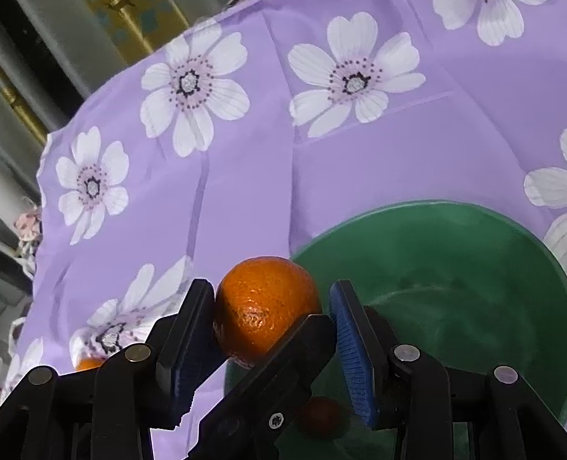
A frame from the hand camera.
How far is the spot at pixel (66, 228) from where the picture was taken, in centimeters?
I'd say 69.0 centimeters.

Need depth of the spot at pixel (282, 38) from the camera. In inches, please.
Somewhere near 20.1 inches.

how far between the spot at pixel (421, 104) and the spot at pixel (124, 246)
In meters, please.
About 0.504 meters apart.

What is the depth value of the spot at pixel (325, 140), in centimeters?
44.8 centimeters, roughly.

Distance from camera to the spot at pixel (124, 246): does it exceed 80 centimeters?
no

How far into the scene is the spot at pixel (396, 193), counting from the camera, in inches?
Maybe 12.9 inches.

